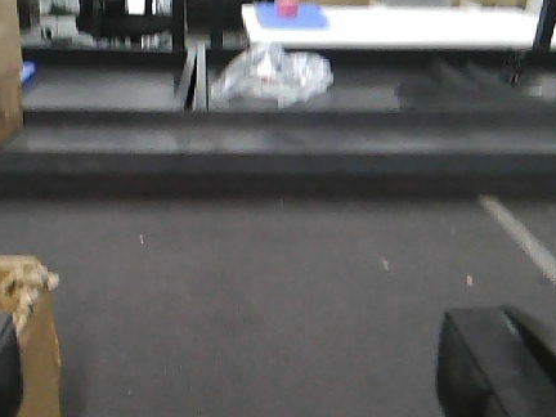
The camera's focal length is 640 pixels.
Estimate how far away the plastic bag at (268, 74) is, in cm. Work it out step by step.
Actual size ~ 27.9 cm
Opposite edges: (226, 70), (332, 81)
Size in the image = sqrt((332 - 226)**2 + (81 - 70)**2) = 107 px
Distance from the camera = focal length * actual size / size in the image = 640 * 27.9 / 107 = 166.9 cm
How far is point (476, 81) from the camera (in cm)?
170.1
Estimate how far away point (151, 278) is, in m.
0.750
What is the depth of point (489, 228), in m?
0.863
